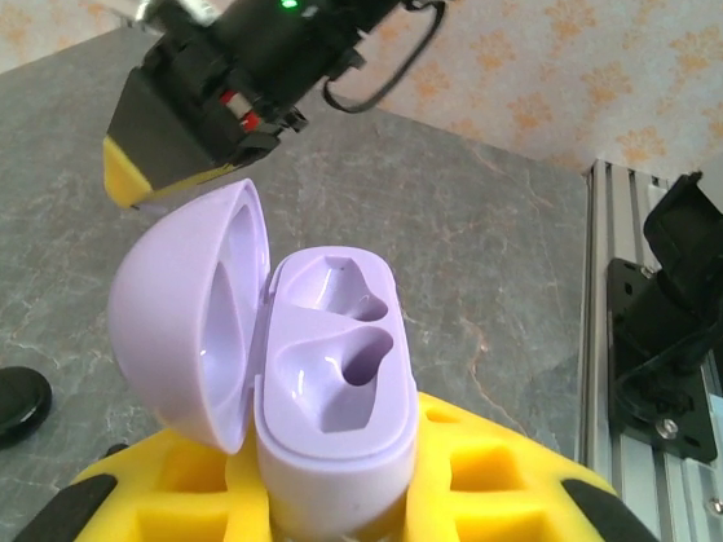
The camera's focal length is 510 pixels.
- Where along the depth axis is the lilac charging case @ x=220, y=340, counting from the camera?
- Depth: 6.6 cm.
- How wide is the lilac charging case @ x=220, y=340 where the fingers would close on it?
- Just about 4.3 cm.
